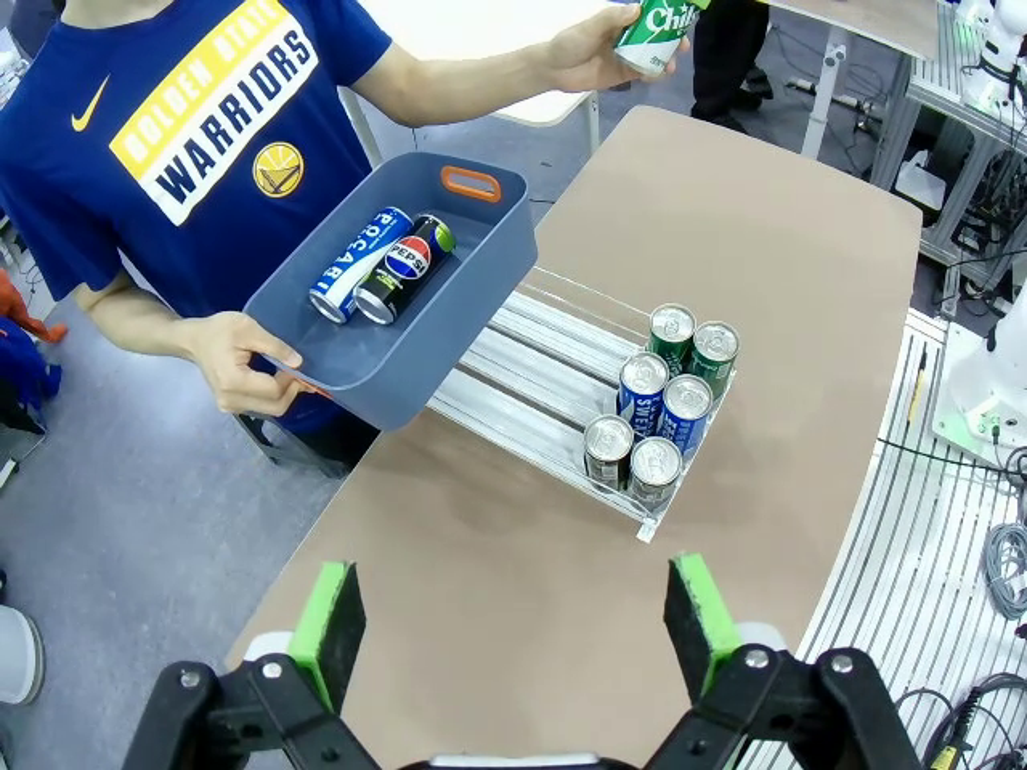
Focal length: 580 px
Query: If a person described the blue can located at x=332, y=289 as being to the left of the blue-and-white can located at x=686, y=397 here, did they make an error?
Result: no
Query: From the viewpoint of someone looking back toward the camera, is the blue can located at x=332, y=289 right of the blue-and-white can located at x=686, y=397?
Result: yes
